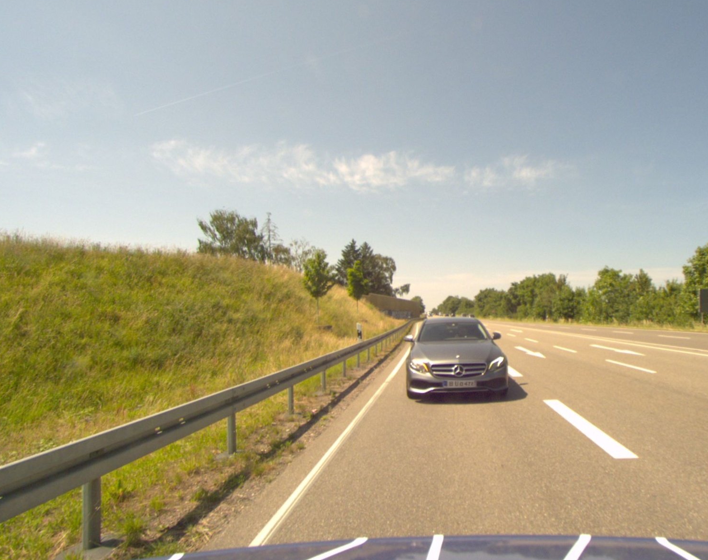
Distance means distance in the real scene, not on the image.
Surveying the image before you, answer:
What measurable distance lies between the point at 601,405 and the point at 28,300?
21031 millimetres

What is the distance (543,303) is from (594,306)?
20842 millimetres

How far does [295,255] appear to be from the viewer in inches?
3286

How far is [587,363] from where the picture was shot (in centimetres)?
1238

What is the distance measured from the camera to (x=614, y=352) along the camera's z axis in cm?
1481

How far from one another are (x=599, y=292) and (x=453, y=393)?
5130 cm

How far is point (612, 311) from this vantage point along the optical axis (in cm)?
4463

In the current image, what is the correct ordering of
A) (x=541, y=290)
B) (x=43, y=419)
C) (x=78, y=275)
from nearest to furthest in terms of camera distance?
1. (x=43, y=419)
2. (x=78, y=275)
3. (x=541, y=290)

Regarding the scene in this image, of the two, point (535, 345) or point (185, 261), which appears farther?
point (185, 261)

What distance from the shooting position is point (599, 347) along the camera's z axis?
1733cm

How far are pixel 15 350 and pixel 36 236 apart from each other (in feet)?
28.6

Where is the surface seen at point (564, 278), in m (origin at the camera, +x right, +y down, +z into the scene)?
(34.50, -0.40, 65.72)

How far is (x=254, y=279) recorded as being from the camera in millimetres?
29545

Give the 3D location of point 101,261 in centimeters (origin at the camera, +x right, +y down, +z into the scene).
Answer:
(-1161, -72, 2376)

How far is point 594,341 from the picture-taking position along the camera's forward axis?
20418mm

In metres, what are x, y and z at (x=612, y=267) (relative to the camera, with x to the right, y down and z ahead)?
(30.63, -1.56, 46.66)

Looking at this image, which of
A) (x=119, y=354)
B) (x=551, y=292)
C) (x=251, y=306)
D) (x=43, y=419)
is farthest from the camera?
(x=551, y=292)

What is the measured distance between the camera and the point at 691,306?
2991cm

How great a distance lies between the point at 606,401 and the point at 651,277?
47078 millimetres

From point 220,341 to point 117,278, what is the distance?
18.6 feet

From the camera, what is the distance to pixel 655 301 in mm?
39369

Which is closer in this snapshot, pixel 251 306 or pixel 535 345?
pixel 535 345

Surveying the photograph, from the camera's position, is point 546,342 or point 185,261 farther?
point 185,261
